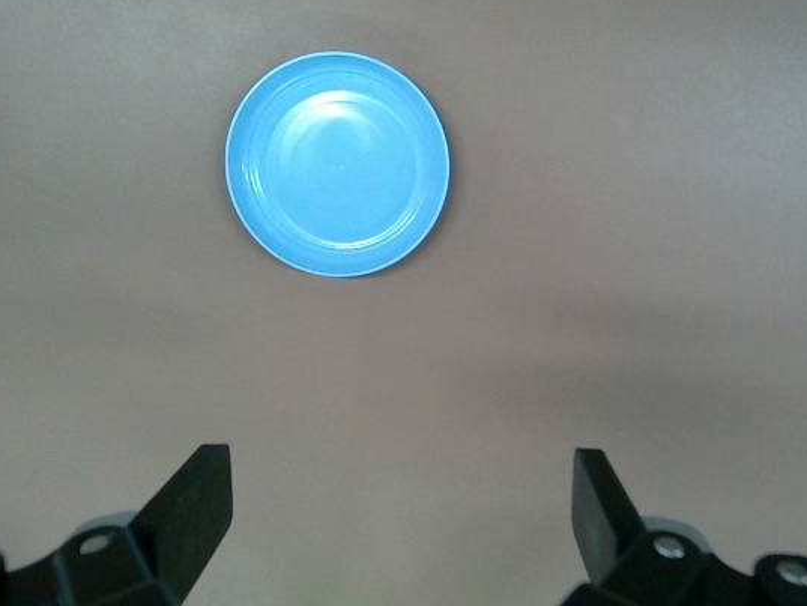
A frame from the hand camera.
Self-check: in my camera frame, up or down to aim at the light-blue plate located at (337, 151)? Up.
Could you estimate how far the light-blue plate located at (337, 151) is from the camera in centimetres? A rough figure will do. 53 cm.
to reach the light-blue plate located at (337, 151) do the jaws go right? No.
